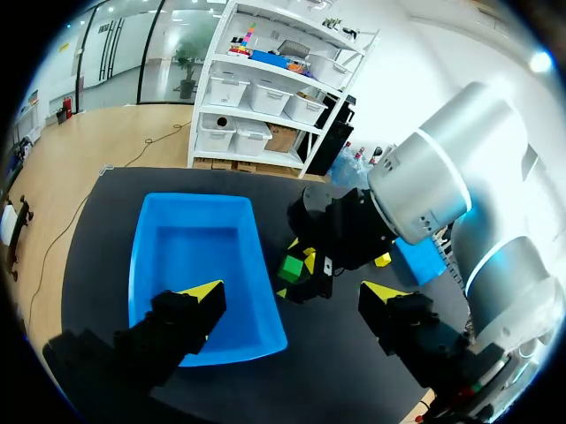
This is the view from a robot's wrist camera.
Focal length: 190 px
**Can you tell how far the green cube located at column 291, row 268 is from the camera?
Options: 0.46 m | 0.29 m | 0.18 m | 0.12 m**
0.29 m

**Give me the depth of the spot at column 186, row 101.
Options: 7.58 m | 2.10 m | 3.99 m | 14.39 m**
2.10 m

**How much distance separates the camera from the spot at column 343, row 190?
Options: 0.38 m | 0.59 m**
0.59 m

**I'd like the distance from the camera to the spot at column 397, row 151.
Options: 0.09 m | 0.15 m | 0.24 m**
0.15 m

